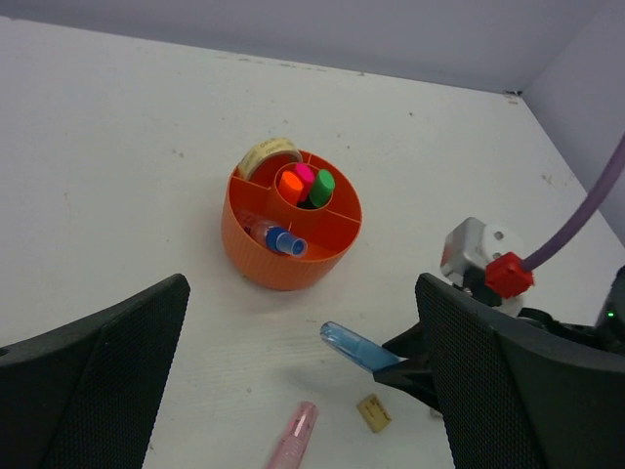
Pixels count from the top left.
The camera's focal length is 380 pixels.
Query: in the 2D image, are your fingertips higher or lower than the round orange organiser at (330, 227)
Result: lower
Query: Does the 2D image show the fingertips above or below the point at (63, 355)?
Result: above
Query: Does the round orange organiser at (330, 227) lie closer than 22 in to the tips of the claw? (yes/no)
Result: yes
